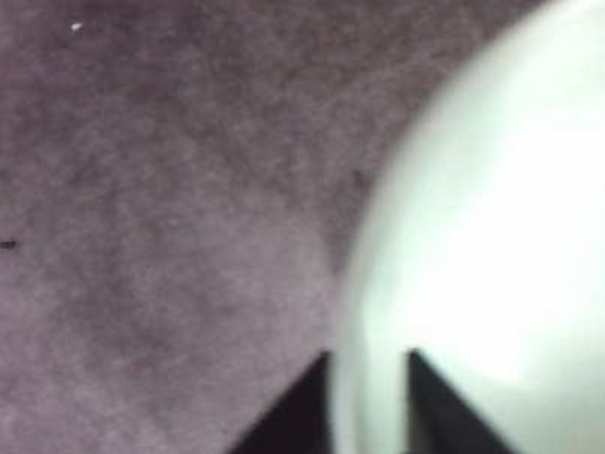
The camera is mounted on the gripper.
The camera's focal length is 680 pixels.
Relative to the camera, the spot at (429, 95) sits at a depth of 14.5 cm.
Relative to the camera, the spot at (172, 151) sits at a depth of 14.7 cm.
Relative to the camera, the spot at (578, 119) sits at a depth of 13.9 cm.
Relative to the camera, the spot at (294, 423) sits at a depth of 9.6 cm.
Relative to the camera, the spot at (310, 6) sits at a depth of 13.9 cm.
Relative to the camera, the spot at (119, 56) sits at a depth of 14.1 cm.
